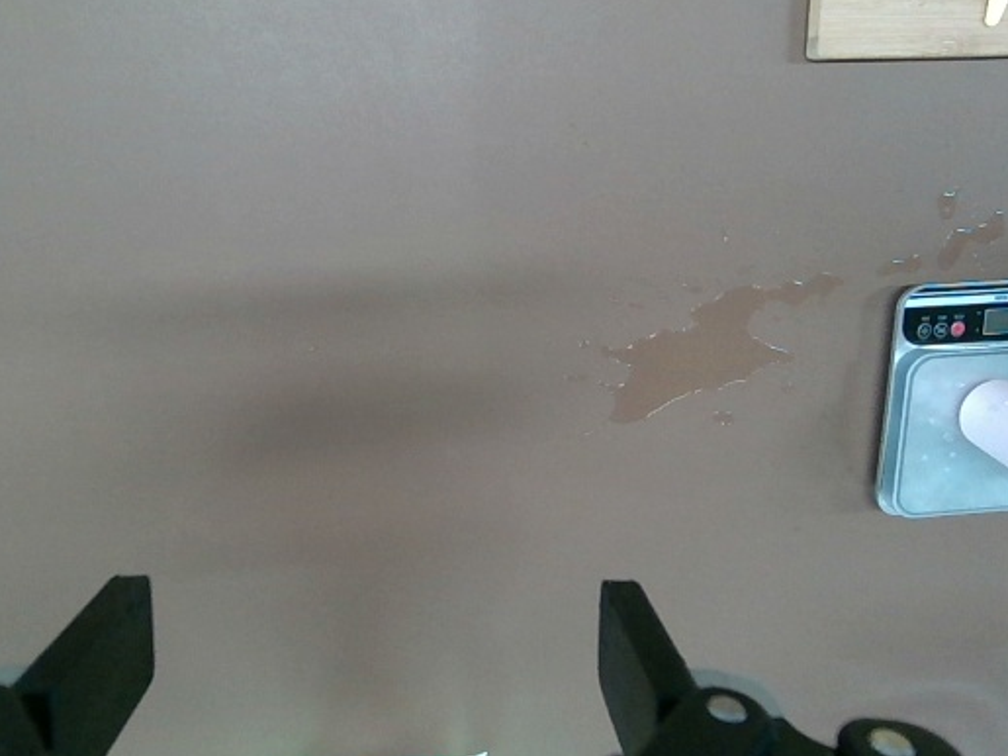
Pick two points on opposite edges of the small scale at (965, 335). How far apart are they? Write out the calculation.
Real span ≈ 19.8 cm
Opposite edges: (961, 283), (961, 514)
Span in the image = 514 - 283 = 231 px
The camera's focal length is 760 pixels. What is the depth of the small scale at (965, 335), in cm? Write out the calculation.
Distance from the camera = focal length * real span / span in the image = 760 * 19.8 / 231 = 65.1 cm
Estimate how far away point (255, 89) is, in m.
0.54
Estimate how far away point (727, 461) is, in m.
0.65
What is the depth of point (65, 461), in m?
0.59
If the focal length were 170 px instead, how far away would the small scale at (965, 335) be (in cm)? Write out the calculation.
Distance from the camera = focal length * real span / span in the image = 170 * 19.8 / 231 = 14.6 cm
